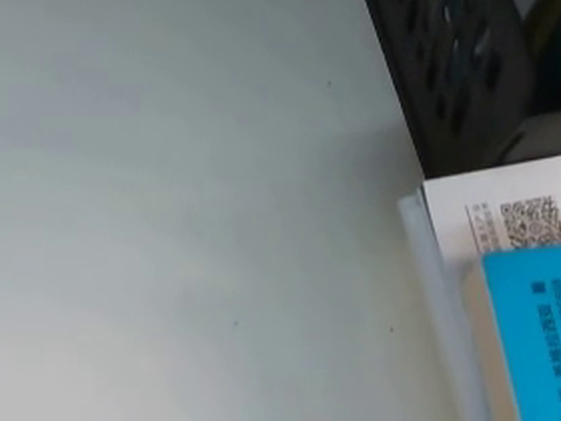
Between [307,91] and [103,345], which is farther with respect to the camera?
[307,91]

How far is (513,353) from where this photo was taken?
410 millimetres

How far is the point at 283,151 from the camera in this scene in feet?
1.661

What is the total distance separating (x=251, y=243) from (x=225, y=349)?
0.152ft

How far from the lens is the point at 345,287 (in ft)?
1.595

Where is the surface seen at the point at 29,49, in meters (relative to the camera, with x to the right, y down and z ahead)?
(-0.106, -0.069, 0.504)

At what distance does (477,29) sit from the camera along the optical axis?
17.71 inches

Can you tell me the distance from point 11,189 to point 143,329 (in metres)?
0.079

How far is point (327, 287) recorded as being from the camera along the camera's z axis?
19.08 inches

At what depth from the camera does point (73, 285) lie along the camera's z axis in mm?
465

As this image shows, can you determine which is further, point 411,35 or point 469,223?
point 411,35

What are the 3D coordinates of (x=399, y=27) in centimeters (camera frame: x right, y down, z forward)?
(4.9, -7.6, 51.7)

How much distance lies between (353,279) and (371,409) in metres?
0.053

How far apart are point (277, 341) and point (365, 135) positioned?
10.1 cm

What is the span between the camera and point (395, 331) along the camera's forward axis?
482 millimetres

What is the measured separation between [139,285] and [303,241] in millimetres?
70

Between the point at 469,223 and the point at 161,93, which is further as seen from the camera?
the point at 161,93

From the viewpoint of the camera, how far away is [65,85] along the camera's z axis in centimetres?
50.1

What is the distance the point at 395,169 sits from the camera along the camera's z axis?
51.2 cm

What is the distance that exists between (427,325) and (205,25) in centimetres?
15.9

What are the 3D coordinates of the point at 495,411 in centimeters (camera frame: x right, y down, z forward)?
(7.2, 6.8, 41.9)
